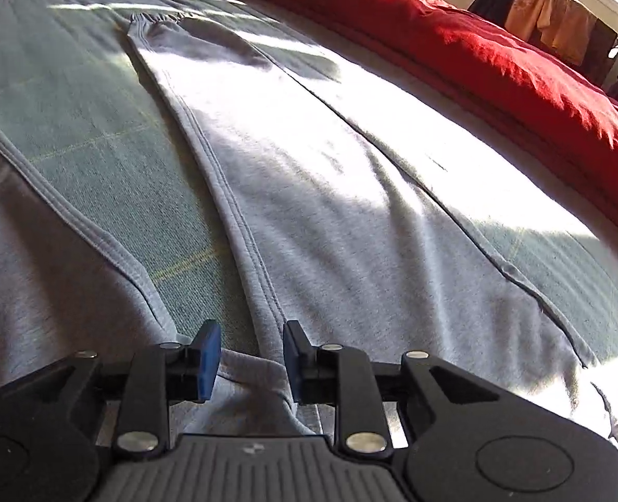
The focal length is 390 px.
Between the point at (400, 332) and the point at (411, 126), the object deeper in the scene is the point at (411, 126).
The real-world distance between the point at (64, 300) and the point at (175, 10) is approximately 605 mm.
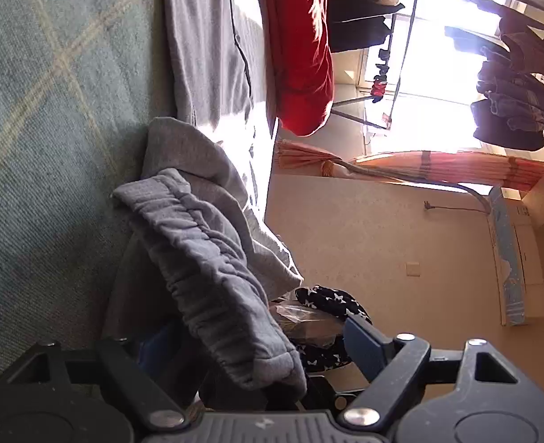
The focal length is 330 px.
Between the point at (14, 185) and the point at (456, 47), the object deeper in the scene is the point at (456, 47).
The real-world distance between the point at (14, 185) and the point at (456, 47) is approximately 2499 mm.
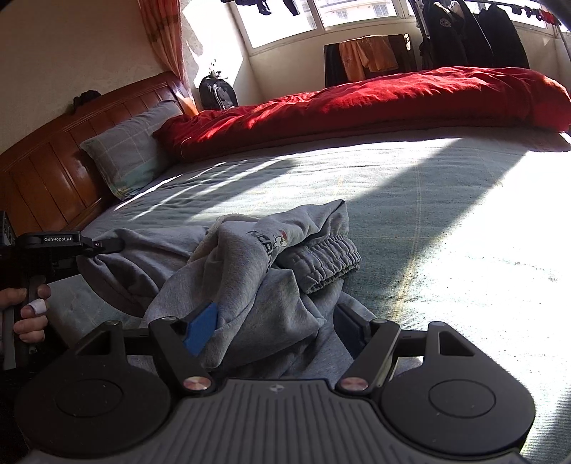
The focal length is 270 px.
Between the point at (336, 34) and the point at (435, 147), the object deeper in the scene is the point at (336, 34).
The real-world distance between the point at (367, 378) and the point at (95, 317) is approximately 505 mm.
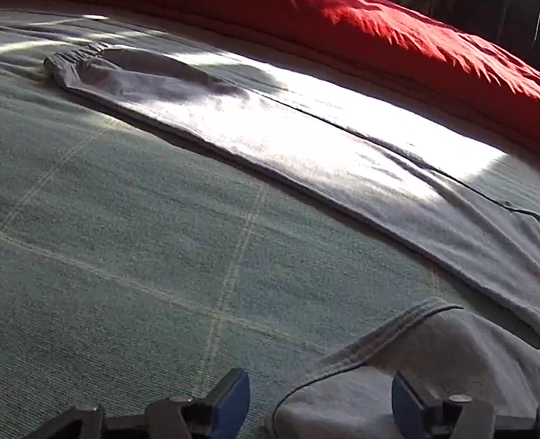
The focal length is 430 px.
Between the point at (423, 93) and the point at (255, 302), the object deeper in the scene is the point at (423, 93).
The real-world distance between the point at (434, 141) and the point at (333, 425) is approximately 560 mm.
